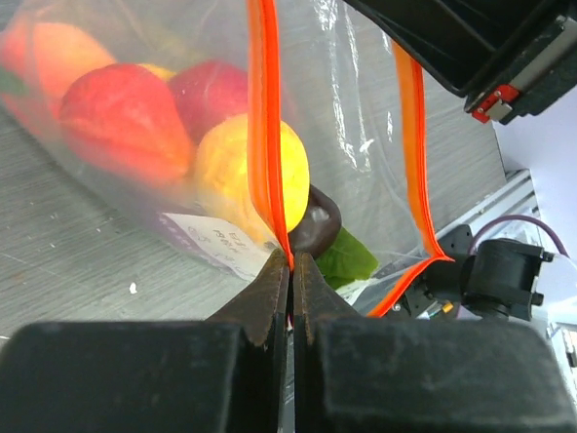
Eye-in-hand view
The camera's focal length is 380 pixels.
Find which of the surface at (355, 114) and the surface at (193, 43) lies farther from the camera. The surface at (355, 114)
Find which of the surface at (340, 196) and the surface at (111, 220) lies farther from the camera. The surface at (340, 196)
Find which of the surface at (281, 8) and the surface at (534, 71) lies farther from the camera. The surface at (281, 8)
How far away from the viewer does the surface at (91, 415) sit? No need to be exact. About 3 cm
